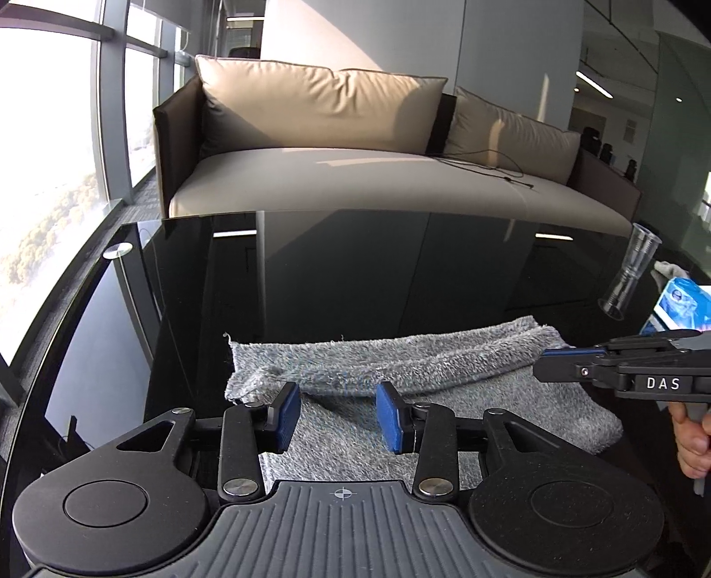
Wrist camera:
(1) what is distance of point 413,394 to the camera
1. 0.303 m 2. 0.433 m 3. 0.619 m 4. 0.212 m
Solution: 4
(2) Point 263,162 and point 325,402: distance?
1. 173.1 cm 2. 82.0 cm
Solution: 2
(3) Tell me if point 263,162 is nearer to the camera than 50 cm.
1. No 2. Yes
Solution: 1
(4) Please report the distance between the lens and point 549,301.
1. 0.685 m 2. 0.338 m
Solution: 2
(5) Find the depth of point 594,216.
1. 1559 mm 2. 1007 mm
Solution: 2
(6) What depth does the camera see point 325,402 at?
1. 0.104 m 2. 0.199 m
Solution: 2
